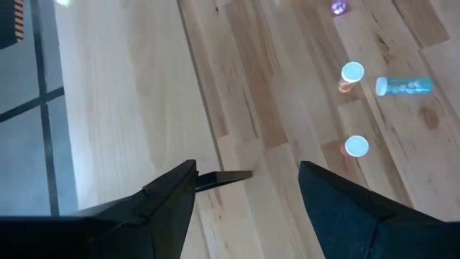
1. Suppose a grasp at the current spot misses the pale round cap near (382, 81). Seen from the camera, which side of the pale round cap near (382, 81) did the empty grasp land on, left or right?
left
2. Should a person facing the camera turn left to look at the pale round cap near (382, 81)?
yes
